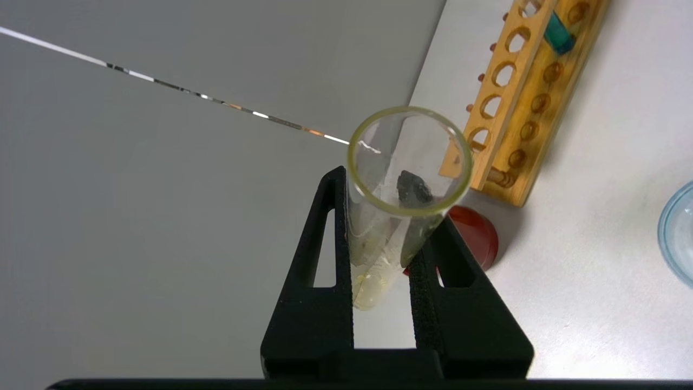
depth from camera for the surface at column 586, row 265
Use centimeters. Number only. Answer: 30.2
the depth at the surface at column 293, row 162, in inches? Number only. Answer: 18.1
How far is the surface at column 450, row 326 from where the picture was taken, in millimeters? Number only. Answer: 71
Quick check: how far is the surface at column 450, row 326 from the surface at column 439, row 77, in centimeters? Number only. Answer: 46.0
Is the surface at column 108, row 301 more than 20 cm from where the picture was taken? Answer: Yes
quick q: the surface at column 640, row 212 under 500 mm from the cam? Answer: Yes
